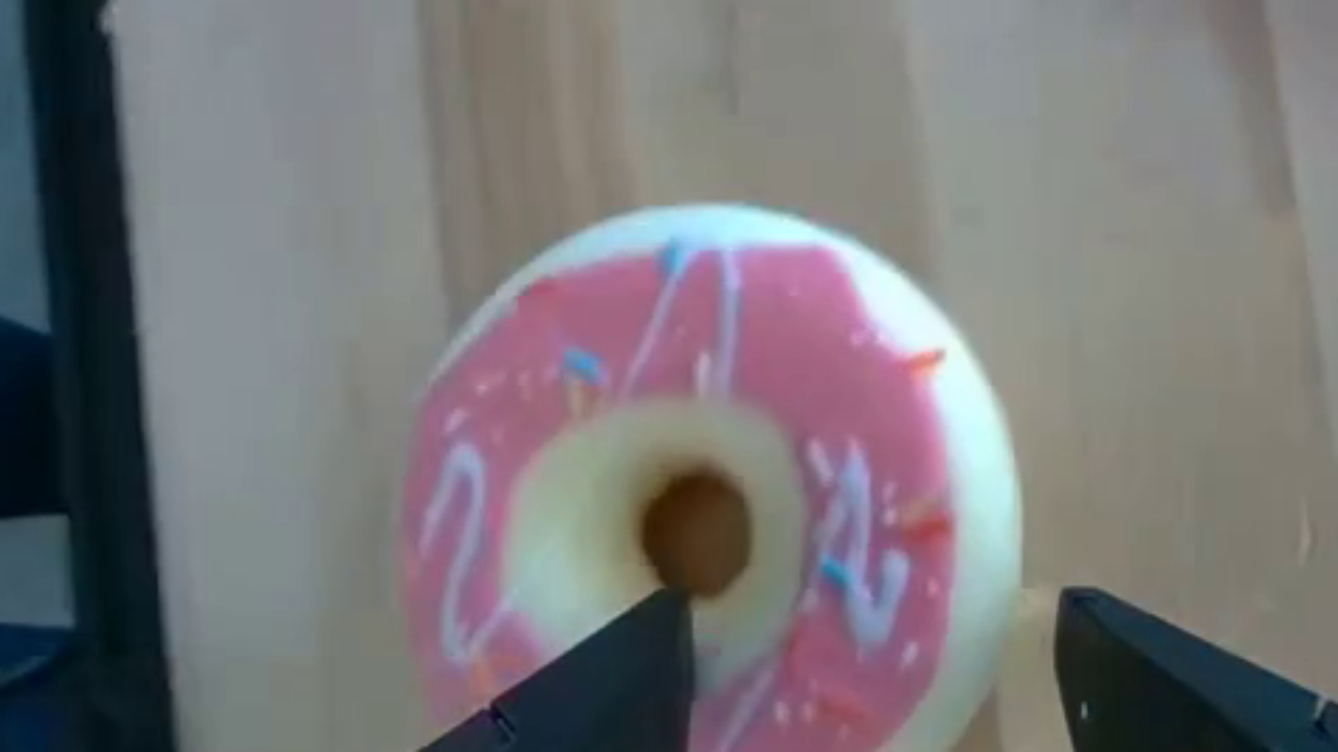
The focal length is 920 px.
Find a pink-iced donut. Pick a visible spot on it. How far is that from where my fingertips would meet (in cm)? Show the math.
Where the fingertips would meet: pixel (896, 645), depth ≈ 10.9 cm
Pink-iced donut: pixel (840, 432), depth ≈ 10.2 cm
Forward = object depth - fingertip depth = 10.2 - 10.9 = -0.7 cm
Right of the fingertips ≈ -0.7 cm
Down from the fingertips ≈ -2.5 cm
Total distance = √(forward² + right² + down²) = √((-0.7)² + (-0.7)² + (-2.5)²) = 2.7 cm
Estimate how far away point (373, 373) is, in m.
0.148
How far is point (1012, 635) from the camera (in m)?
0.123
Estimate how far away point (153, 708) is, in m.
0.157
